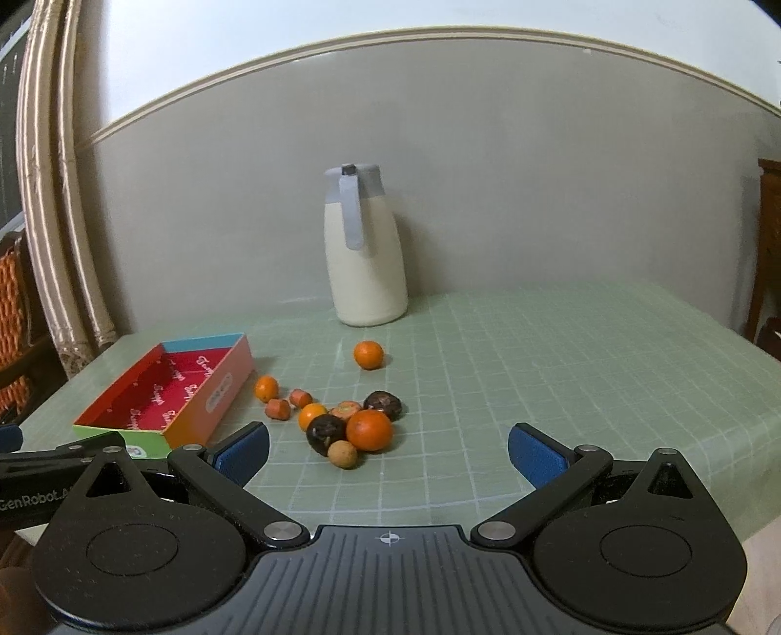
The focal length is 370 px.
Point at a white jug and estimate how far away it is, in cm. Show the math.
Pixel: (367, 279)
Edges: (349, 164), (374, 325)
Size in pixels = √((374 - 349)² + (325 - 164)²) = 163 px
True size ≈ 26.3 cm
Distance = focal length × true size / size in pixels = 370 × 26.3 / 163 = 59.7 cm
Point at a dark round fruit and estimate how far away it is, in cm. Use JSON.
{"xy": [326, 428], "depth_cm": 32.7}
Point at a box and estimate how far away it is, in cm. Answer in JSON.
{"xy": [174, 395], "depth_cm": 46.4}
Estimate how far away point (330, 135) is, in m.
0.628
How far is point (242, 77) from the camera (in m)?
0.578
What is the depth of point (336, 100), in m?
0.600
